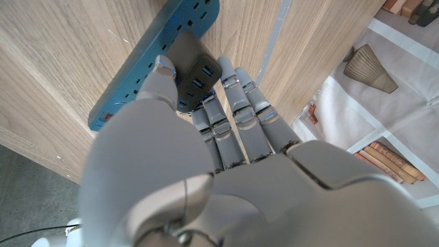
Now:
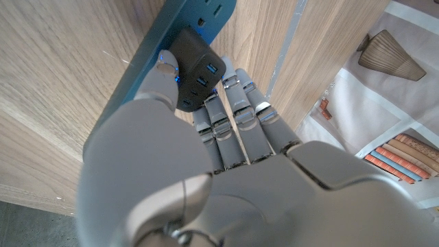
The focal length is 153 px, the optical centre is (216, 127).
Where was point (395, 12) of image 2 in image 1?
[376, 29]
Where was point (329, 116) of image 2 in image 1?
[315, 121]
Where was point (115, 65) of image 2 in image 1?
[117, 43]
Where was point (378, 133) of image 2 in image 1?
[356, 139]
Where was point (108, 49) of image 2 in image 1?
[112, 28]
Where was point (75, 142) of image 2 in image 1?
[78, 106]
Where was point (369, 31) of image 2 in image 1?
[353, 44]
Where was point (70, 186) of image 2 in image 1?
[69, 147]
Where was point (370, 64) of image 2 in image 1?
[353, 74]
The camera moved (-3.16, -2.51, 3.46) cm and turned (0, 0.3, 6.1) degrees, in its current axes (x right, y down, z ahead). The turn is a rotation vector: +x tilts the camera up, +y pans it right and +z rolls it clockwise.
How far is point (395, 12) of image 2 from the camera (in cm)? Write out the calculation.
In image 1: (376, 29)
Lens distortion: small, but non-square pixels can throw off triangulation
Depth by eye ≈ 31.5 cm
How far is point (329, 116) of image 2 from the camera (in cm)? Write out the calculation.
In image 1: (315, 121)
Lens distortion: small
With the camera's turn undone = (315, 121) rotated by (0, -0.3, -6.1) degrees = (313, 111)
Disparity in x = 313 − 329 = -16 px
Pixels from centre = 313 − 216 = 97 px
Depth = (focal length × move right − pixels from centre × move ahead) ÷ disparity = (153 × (-3.16) − 97 × 3.46) ÷ (-16) = (-483.48 − 335.62) ÷ (-16) = -819.1 ÷ (-16) = 51.2 cm
